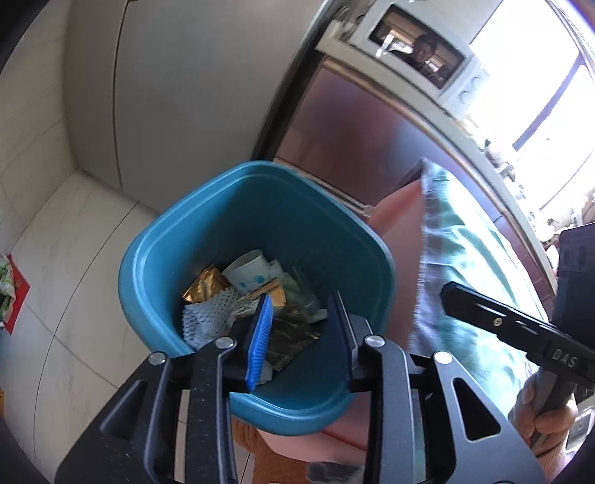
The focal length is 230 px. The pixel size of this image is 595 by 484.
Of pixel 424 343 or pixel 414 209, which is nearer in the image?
pixel 424 343

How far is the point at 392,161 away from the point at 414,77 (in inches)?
12.34

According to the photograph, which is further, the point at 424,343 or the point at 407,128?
the point at 407,128

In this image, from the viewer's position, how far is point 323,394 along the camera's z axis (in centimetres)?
14.6

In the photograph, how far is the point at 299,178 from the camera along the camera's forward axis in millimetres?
224

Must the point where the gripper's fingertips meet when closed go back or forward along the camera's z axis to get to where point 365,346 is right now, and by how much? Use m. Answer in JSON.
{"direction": "back", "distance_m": 0.057}

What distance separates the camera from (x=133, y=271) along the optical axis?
0.117 meters

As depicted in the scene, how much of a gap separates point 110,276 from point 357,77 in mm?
1012

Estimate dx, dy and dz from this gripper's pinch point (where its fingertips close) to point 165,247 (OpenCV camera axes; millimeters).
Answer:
(-110, -29, 34)

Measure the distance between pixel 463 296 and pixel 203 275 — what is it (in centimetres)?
29.6

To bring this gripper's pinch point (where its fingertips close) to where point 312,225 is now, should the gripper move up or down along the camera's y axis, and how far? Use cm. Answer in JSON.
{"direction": "up", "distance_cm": 5.1}

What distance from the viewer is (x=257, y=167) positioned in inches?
8.56

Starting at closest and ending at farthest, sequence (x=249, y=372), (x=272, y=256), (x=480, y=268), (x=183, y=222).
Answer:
(x=249, y=372), (x=183, y=222), (x=480, y=268), (x=272, y=256)

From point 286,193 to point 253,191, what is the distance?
3.5cm

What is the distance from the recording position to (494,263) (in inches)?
9.64

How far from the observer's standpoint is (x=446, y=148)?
482 mm

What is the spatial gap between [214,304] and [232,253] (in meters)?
0.076

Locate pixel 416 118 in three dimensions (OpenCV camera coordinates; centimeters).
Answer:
(28.8, -30.1, 45.5)

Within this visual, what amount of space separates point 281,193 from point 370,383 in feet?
0.668

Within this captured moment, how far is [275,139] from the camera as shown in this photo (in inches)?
23.64

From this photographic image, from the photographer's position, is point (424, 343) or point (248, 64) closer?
point (424, 343)

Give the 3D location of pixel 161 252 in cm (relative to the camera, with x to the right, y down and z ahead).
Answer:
(-11.3, 1.0, 16.2)

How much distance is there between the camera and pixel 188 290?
10.65 inches

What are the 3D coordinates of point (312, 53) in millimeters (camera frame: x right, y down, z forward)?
(29, -442, 409)

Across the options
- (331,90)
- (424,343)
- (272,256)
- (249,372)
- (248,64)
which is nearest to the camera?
(249,372)

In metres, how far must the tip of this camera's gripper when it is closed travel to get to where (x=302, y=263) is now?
0.159

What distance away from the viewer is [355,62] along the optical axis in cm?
39.1
